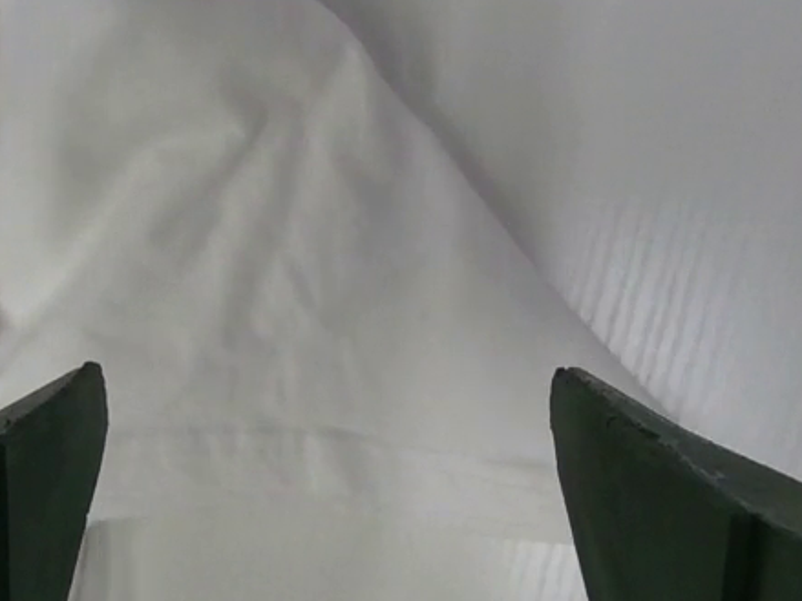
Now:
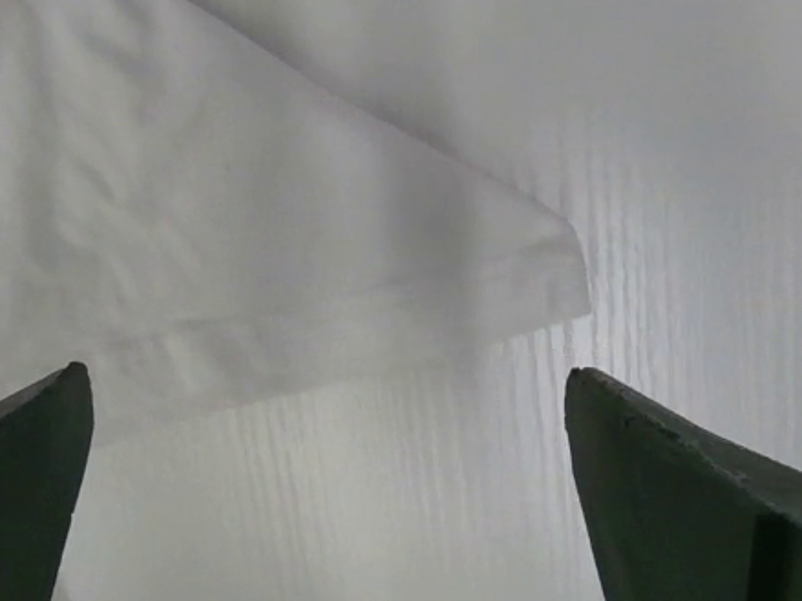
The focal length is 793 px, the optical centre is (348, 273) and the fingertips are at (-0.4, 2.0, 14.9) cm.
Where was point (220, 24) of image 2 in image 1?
[463, 180]
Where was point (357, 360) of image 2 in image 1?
[473, 519]
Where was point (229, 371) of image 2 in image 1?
[353, 484]
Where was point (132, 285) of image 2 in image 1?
[295, 383]
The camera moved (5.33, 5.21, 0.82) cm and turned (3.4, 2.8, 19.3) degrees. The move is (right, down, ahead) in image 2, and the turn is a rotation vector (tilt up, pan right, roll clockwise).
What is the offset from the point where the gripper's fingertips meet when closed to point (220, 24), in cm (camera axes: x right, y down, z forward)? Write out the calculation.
Same point in image 1: (463, 180)
Lens distortion: small
With the camera's turn undone = (463, 180) rotated by (-3.4, -2.8, -19.3) degrees = (395, 201)
Disparity in y = 201 - 24 = 177 px
Pixels from centre = 201 - 273 = -72 px
Depth = (focal length * move down - pixels from centre * move ahead) / disparity = (793 * 5.21 - (-72) * 0.82) / 177 = (4131.53 - (-59.04)) / 177 = 4190.57 / 177 = 23.7 cm
Right of the camera = (x - centre x) * depth / focal length = (220 - 348) * 23.7 / 793 = -3.8 cm
Down from the camera = (y - centre y) * depth / focal length = (24 - 273) * 23.7 / 793 = -7.4 cm
From the fingertips = (right, down, depth) - fingertips = (-3.8, -7.4, 23.7) - (-0.4, 2.0, 14.9) = (-3.4, -9.4, 8.8) cm
Between the fingers? no
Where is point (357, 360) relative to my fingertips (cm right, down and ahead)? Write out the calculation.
Same point in image 1: (473, 519)
Lens distortion: small
With the camera's turn undone = (473, 519) rotated by (-3.4, -2.8, -19.3) degrees = (519, 519)
Disparity in x = 519 - 357 = 162 px
Pixels from centre = 519 - 348 = 171 px
Depth = (focal length * move right - pixels from centre * move ahead) / disparity = (793 * 5.33 - 171 * 0.82) / 162 = (4226.69 - 140.22) / 162 = 4086.47 / 162 = 25.2 cm
Right of the camera = (x - centre x) * depth / focal length = (357 - 348) * 25.2 / 793 = 0.3 cm
Down from the camera = (y - centre y) * depth / focal length = (360 - 273) * 25.2 / 793 = 2.8 cm
From the fingertips = (right, down, depth) - fingertips = (0.3, 2.8, 25.2) - (-0.4, 2.0, 14.9) = (0.7, 0.8, 10.3) cm
Between the fingers? no
